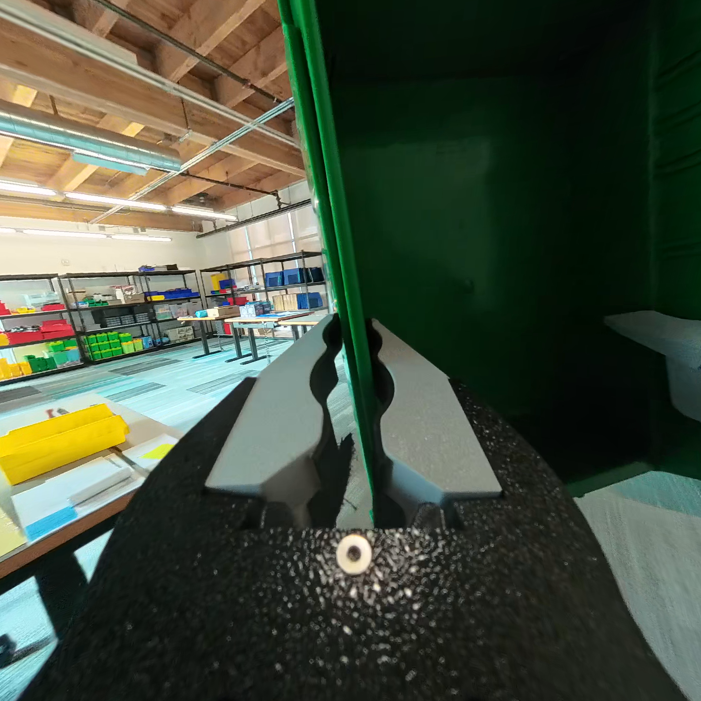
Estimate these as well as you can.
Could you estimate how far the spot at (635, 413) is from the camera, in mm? 205 mm
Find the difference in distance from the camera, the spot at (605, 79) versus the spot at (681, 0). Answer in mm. 34 mm
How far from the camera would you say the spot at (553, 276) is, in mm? 215 mm
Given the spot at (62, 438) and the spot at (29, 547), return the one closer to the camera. The spot at (29, 547)
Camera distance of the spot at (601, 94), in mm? 185 mm
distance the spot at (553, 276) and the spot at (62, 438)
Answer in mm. 1255 mm
